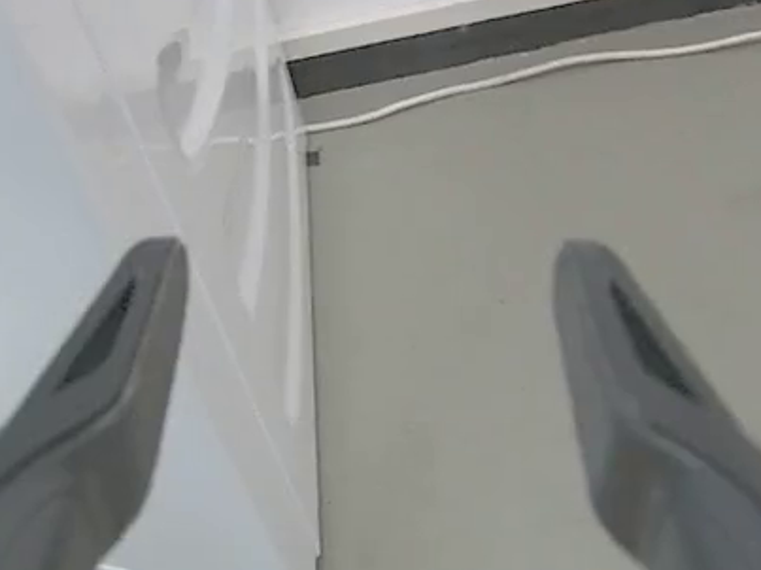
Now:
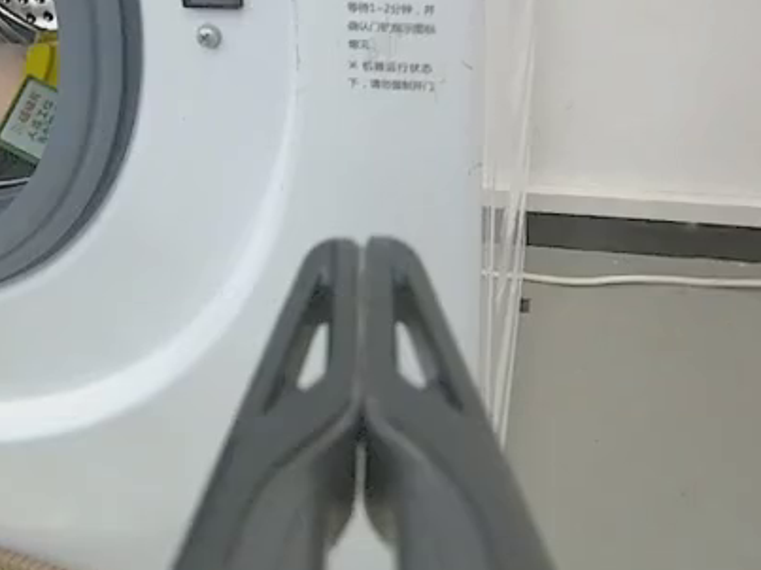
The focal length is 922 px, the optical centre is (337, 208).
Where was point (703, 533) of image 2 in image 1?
[529, 336]
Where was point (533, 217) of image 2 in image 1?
[296, 67]
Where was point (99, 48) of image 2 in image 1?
out of view
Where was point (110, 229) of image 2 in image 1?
out of view
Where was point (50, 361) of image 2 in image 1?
out of view
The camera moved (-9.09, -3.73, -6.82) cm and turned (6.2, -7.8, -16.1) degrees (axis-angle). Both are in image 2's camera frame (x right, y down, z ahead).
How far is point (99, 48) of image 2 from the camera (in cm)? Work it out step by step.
Same point in image 1: out of view, so can't triangulate
Estimated depth ~ 35.4 cm
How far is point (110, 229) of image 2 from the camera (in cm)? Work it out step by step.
Same point in image 1: out of view, so can't triangulate
Estimated depth ~ 40.4 cm
